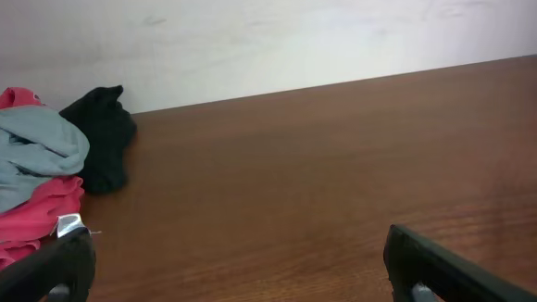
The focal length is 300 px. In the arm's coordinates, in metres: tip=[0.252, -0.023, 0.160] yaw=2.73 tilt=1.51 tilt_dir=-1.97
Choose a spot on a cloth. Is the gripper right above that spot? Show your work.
Cloth: pixel (15, 145)
Where the gripper would land: below the picture
Gap right in the picture ≈ -0.269 m
Gap up in the picture ≈ 0.224 m
Picture right, in the arm's axes = (cos(yaw), sin(yaw)) = (cos(2.73), sin(2.73)) = (-0.916, 0.400)
Picture up, in the arm's axes = (-sin(yaw), cos(yaw)) = (-0.400, -0.916)
Move = gap right · picture right + gap up · picture up = -0.269 · (-0.916, 0.400) + 0.224 · (-0.400, -0.916) = (0.157, -0.313) m
New position = tip + move = (0.252, -0.023) + (0.157, -0.313) = (0.409, -0.336) m
Length of the move = √(0.157² + (-0.313)²) = 0.350 m
Lined up (within 0.02 m)? 0.350 ≥ 0.02, so no
